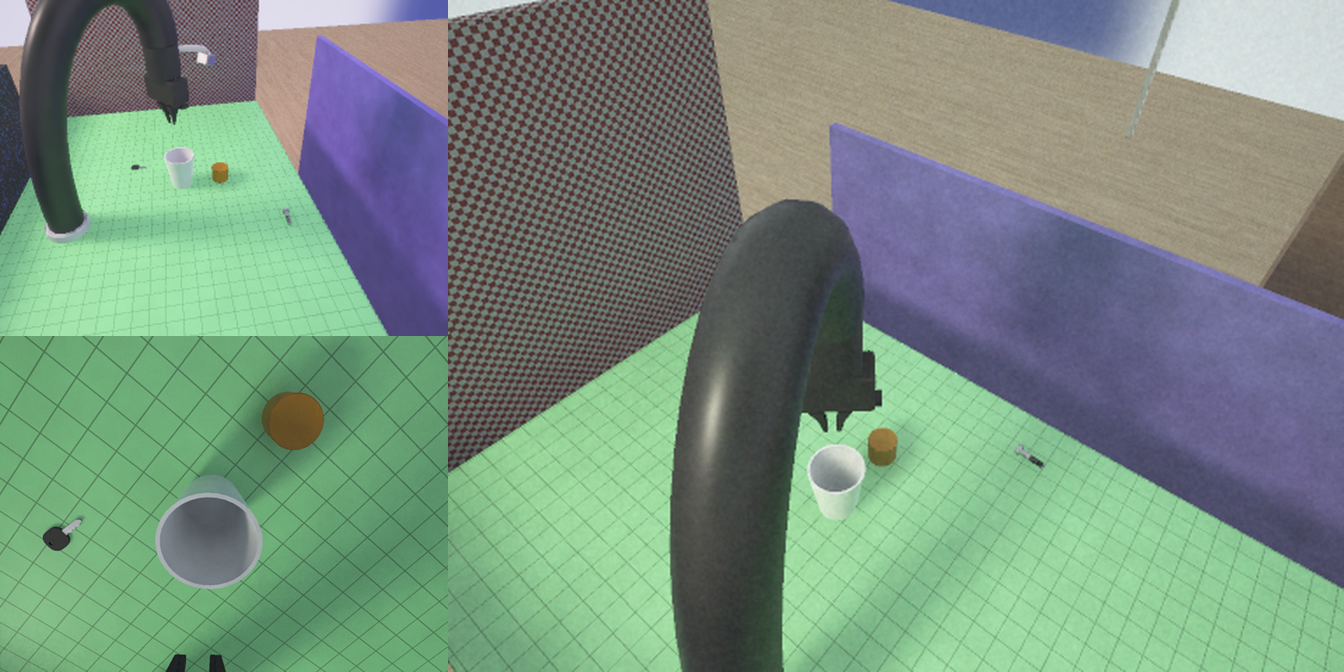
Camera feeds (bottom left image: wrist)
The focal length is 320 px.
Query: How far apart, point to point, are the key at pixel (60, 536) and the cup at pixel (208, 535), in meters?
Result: Estimated: 0.142 meters.
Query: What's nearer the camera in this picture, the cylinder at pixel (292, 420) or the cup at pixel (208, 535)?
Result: The cylinder, I think.
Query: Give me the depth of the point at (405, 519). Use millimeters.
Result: It's roughly 305 millimeters from the lens.
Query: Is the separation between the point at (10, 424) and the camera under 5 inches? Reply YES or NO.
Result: NO.
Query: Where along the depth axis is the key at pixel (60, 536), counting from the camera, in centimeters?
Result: That's 30.2 centimeters.
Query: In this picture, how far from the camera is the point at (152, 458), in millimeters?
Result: The camera is 282 millimeters from the point at (152, 458).
